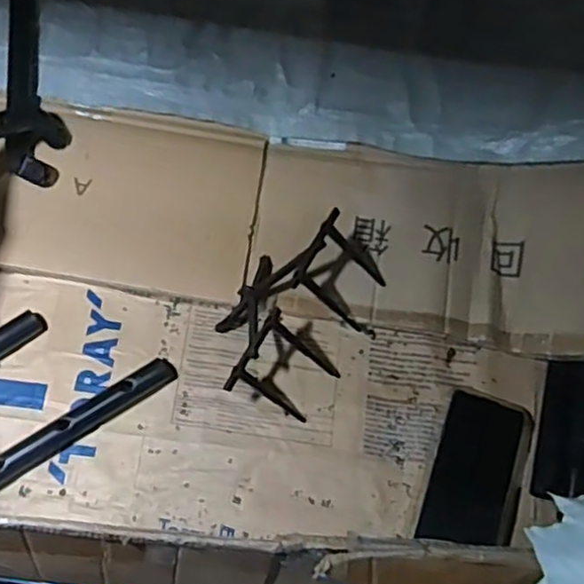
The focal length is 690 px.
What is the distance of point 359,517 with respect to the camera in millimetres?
601

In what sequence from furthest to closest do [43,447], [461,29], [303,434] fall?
[461,29] > [303,434] > [43,447]

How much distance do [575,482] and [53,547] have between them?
17.61 inches

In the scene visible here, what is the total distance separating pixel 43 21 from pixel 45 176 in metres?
0.17

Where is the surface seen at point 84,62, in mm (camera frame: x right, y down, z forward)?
(-212, -231, 712)

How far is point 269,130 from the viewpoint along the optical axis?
2.365ft

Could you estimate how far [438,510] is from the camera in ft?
1.95

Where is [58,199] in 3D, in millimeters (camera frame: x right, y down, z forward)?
(-230, -90, 670)

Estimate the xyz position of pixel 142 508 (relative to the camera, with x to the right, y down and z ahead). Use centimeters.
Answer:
(-13.0, 18.8, 57.5)

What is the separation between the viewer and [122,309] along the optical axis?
0.66 m

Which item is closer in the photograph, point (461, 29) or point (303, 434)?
point (303, 434)

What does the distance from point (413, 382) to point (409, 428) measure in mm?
45

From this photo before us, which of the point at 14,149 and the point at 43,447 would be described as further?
the point at 14,149

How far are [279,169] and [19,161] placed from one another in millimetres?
256

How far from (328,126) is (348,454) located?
1.061 ft

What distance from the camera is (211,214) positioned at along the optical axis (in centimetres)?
69.7

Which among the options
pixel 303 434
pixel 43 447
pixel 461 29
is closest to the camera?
pixel 43 447

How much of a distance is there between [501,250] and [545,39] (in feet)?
0.63

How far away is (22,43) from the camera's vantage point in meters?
0.70

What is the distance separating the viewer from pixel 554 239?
68.0 cm

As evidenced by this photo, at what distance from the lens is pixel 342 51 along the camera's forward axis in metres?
0.73

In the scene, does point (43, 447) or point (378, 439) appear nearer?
point (43, 447)

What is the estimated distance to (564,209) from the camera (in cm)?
68.0
